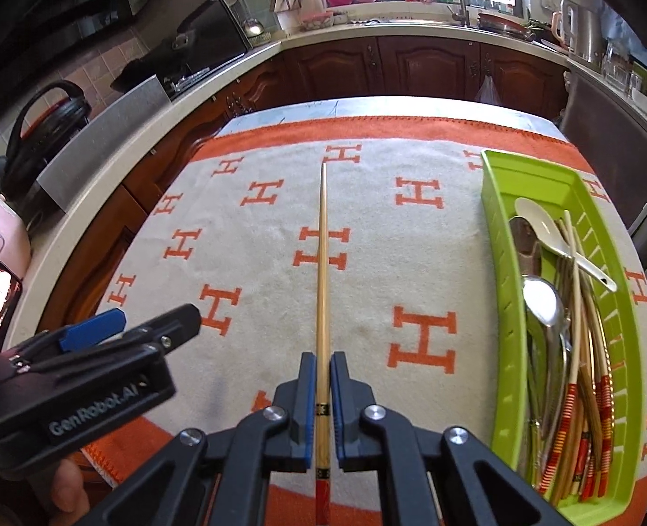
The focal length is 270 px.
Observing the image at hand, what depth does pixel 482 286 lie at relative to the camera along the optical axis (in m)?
0.181

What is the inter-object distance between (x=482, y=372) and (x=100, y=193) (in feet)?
1.763

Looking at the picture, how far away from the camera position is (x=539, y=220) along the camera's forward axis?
0.609ft

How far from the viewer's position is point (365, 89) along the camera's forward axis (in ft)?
2.892

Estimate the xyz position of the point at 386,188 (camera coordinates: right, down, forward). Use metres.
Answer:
(0.064, -0.077, 0.265)

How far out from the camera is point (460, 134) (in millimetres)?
305

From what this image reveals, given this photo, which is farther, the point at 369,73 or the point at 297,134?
the point at 369,73

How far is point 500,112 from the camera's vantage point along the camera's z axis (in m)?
0.347

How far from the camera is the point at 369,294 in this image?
0.654 ft

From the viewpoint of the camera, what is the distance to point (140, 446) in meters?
0.156

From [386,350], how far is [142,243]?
1.141ft

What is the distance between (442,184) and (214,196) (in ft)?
0.911

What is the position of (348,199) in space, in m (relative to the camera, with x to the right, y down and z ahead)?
(0.025, -0.064, 0.266)

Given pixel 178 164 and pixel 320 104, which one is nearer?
pixel 320 104

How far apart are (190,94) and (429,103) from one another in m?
0.492

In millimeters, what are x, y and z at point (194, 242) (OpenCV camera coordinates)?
(-149, -27, 287)

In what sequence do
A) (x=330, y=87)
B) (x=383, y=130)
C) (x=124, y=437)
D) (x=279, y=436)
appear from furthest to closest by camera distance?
(x=330, y=87), (x=383, y=130), (x=124, y=437), (x=279, y=436)

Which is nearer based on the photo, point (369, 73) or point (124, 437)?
point (124, 437)

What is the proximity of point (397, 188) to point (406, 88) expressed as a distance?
2.798ft

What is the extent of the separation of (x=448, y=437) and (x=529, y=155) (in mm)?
372

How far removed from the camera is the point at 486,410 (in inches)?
5.13

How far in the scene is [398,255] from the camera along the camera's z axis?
0.215 meters

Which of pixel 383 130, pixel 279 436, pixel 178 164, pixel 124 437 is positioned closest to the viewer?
pixel 279 436
